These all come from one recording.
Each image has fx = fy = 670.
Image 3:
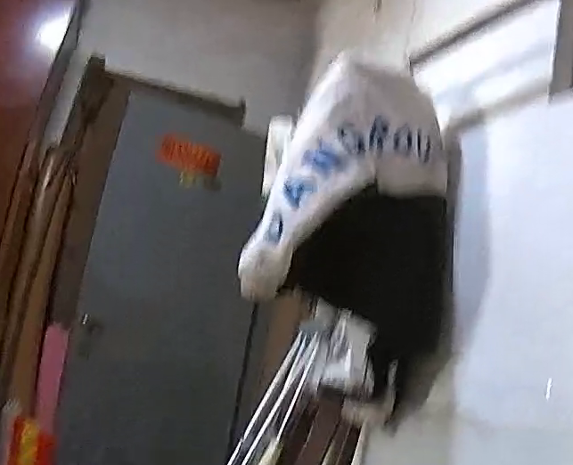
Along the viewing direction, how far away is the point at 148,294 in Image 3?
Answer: Around 2.68 meters.
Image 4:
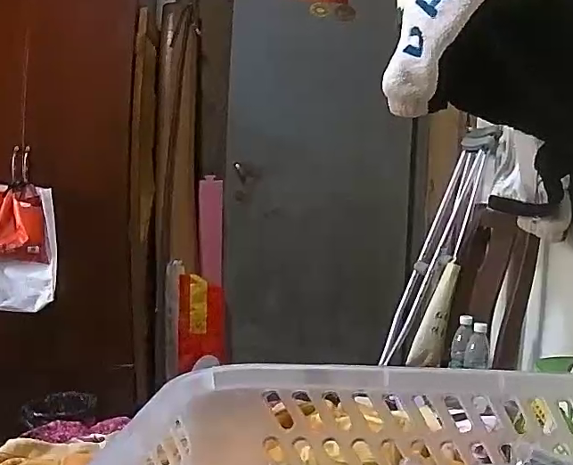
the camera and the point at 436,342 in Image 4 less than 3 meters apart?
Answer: Yes.
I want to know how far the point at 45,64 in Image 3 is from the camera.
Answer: Around 2.36 meters.
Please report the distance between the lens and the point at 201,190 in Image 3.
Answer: Around 2.82 meters.
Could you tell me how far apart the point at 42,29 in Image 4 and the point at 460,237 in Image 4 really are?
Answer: Around 1.60 meters.
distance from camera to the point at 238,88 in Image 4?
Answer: Around 2.59 meters.
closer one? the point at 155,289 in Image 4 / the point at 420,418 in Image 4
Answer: The point at 420,418 in Image 4.
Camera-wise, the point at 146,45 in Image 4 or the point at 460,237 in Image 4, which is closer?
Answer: The point at 460,237 in Image 4.
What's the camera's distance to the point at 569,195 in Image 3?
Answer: Around 1.18 meters.
